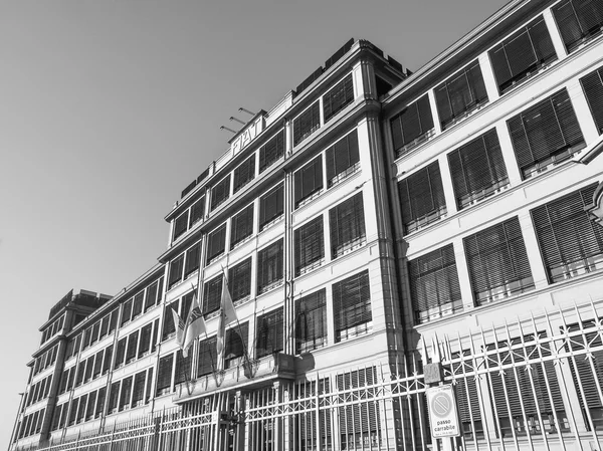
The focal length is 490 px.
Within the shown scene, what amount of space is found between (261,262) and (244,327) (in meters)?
3.45

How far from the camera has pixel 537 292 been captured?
14391 millimetres

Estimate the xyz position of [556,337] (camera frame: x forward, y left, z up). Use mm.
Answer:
(6797, -3565, -1575)

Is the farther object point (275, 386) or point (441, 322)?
point (275, 386)

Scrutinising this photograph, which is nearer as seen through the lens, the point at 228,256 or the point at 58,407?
the point at 228,256

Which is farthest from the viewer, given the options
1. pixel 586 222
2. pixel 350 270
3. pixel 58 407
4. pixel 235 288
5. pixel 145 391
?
pixel 58 407

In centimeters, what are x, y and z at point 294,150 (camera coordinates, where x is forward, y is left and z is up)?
(2523, 34, 392)

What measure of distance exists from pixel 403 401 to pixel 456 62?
13.0 meters

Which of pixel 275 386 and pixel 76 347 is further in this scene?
pixel 76 347

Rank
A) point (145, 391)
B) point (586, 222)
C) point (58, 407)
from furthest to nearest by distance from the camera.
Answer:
point (58, 407) → point (145, 391) → point (586, 222)

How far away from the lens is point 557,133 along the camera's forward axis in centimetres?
1528

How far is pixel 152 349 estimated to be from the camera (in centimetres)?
3475

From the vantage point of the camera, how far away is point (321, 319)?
20734 millimetres

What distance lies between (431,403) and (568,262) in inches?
340

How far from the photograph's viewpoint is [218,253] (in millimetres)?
29906

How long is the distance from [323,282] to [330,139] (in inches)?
275

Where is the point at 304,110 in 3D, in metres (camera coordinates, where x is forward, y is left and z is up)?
(25.81, -0.13, 6.09)

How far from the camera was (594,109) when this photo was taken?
14.5 metres

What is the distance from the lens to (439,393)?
25.3 feet

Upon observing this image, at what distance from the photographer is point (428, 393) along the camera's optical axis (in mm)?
7859

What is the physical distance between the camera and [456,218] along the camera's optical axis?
17.4 metres

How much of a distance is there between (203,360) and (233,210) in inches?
348

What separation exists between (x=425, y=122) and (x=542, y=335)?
9740mm
